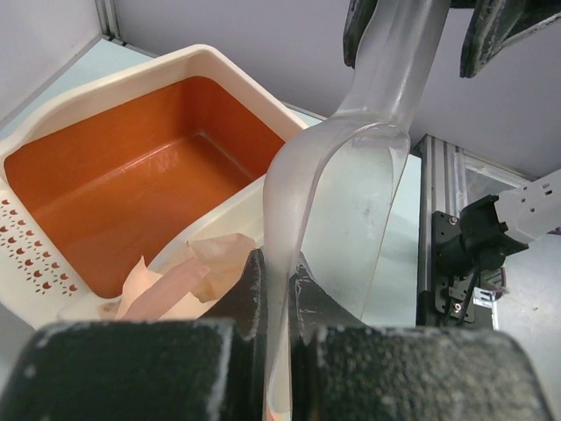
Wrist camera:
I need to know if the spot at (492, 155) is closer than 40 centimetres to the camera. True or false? false
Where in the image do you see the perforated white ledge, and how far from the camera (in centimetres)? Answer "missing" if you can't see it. (35, 255), 34.1 centimetres
